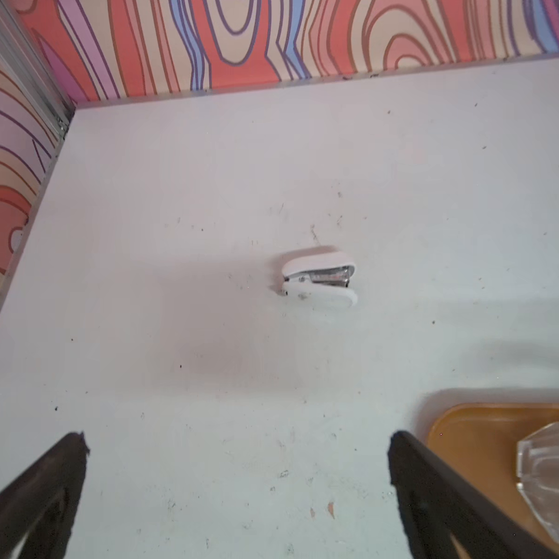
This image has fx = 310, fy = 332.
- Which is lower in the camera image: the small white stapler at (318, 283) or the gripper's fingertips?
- the gripper's fingertips
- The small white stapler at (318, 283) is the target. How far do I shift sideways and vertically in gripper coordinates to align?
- right by 6.9 cm, then down by 3.0 cm
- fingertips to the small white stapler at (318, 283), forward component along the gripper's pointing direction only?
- about 15.9 cm
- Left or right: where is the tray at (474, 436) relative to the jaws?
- right
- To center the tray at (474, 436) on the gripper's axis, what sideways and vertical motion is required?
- right by 16.0 cm, then down by 9.5 cm
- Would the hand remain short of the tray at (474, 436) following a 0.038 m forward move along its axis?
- yep
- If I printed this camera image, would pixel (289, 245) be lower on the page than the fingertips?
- nope
